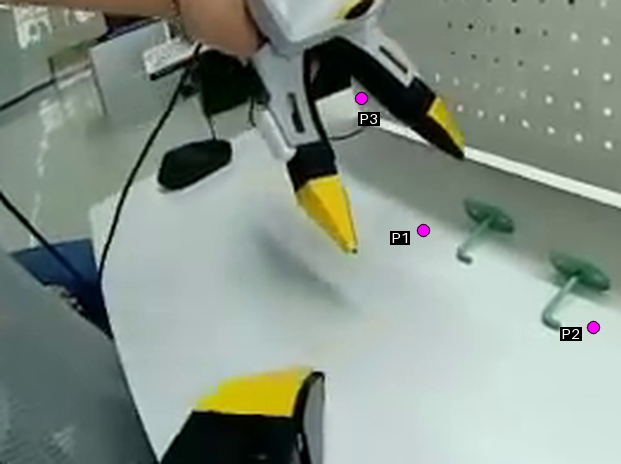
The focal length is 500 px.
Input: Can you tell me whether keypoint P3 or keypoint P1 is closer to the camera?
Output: Keypoint P1.
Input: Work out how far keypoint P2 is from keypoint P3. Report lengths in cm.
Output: 41.8 cm.
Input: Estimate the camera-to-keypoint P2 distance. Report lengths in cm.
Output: 24.2 cm.
